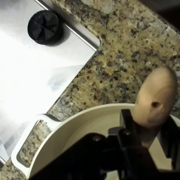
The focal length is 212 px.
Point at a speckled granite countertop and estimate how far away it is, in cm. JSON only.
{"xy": [120, 57], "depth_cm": 35.5}
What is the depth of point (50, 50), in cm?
54.0
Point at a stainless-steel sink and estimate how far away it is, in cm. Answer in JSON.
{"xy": [13, 95], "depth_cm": 55.6}
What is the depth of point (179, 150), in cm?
13.3
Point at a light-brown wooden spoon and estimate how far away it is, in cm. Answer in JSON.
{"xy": [156, 92], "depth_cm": 13.1}
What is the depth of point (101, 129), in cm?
32.4
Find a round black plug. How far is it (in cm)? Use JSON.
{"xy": [44, 27], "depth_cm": 51.0}
